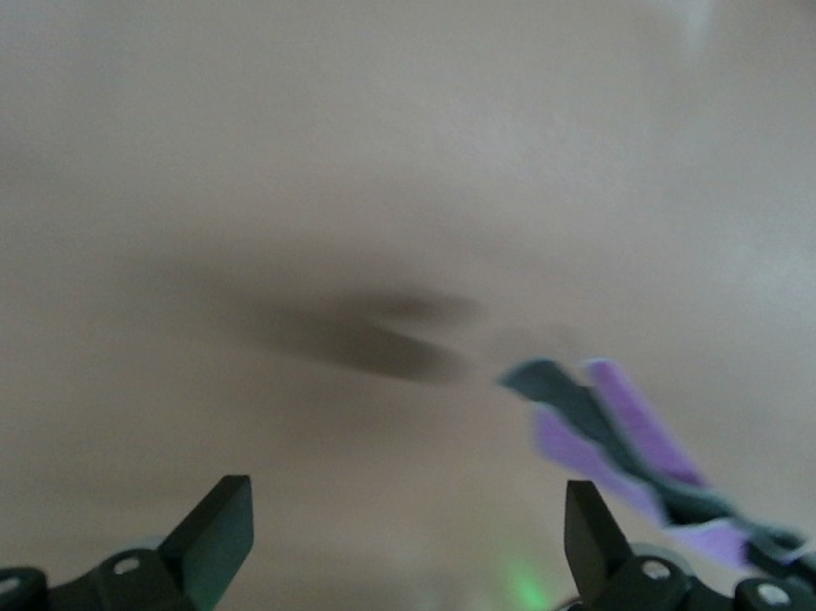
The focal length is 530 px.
What's the approach-axis offset to the towel at (617, 439) from the fingertips in cm? Answer in a sentence.
Answer: It's 26.7 cm.
What's the horizontal offset of the towel at (617, 439) from the tool tip in this view in cm? Tell me briefly.
Answer: Probably 15.3 cm right.
